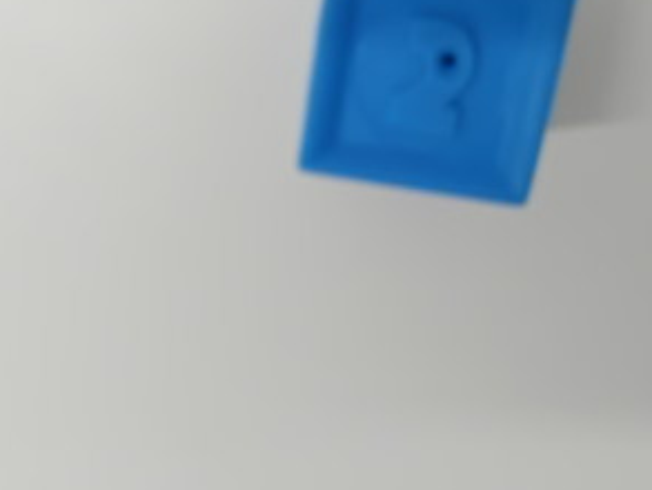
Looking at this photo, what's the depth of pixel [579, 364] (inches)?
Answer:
12.7 inches
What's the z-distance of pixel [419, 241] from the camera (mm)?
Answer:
313 millimetres
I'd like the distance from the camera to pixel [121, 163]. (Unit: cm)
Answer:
30.9 centimetres
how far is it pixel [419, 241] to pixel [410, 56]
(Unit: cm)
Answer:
7.8 centimetres
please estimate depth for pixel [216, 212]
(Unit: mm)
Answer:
313 millimetres
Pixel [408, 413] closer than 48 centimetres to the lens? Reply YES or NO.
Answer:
YES
